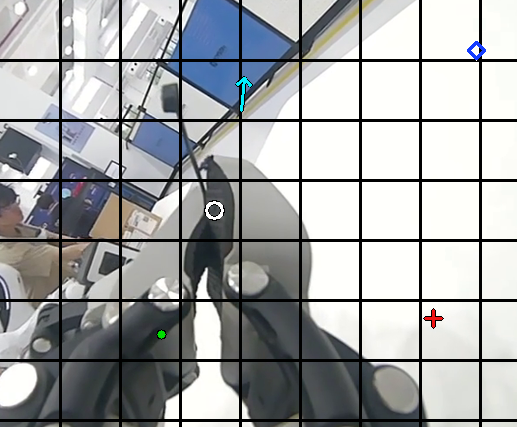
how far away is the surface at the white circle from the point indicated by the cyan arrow Roughly 129 inches
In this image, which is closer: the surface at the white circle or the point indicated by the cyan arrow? The surface at the white circle
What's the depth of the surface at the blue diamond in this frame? Roughly 13 inches
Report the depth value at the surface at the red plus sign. Roughly 10 inches
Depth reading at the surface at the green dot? Roughly 3 inches
